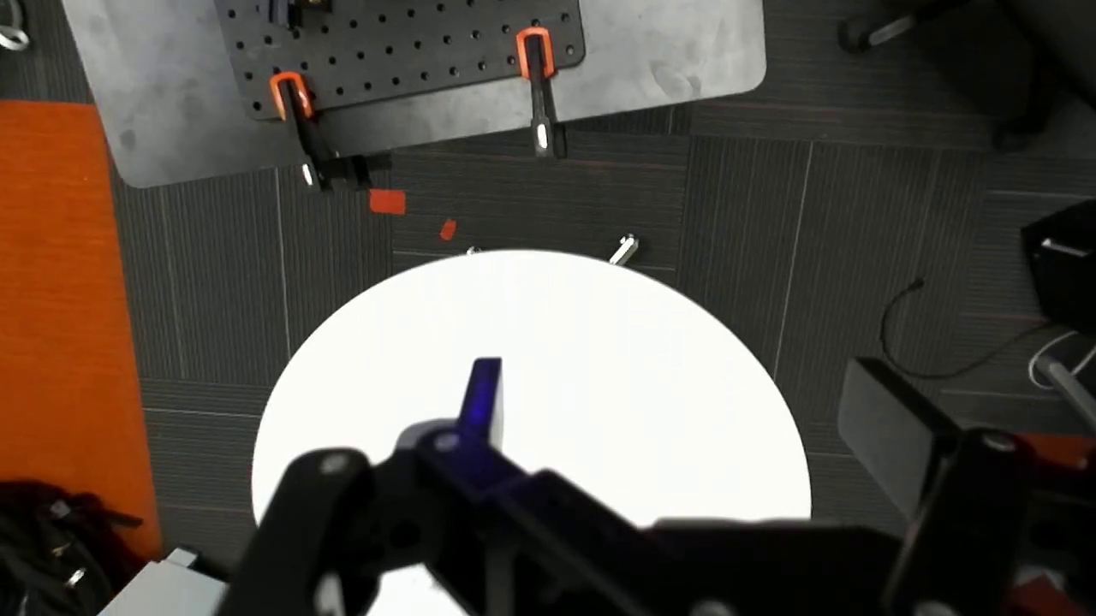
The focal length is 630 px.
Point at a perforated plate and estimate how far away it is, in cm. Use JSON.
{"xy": [378, 50], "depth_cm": 57.3}
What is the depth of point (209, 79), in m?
0.59
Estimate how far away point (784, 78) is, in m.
1.26
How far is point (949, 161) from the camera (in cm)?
129.6
